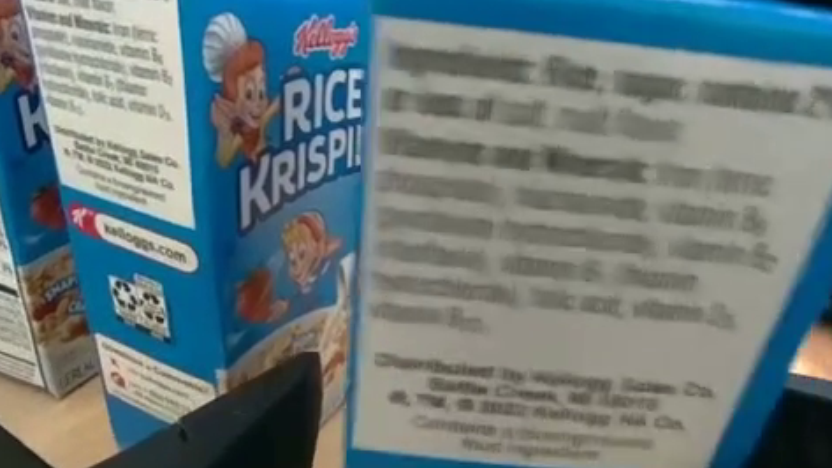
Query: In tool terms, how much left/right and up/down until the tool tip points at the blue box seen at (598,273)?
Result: Right: 7 mm, up: 38 mm
